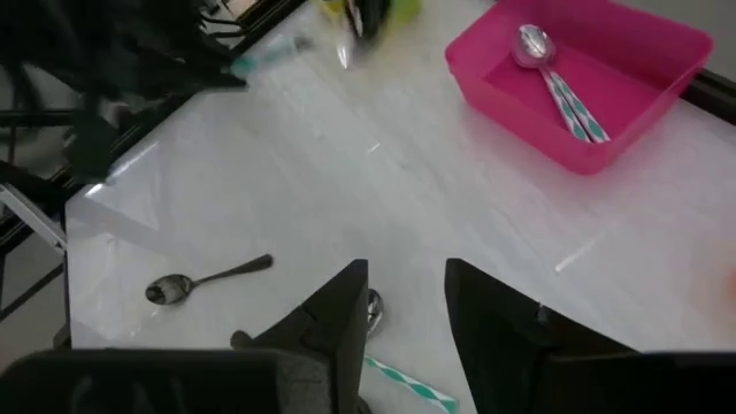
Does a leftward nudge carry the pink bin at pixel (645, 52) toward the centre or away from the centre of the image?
Toward the centre
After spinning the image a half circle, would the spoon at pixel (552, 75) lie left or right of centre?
Left
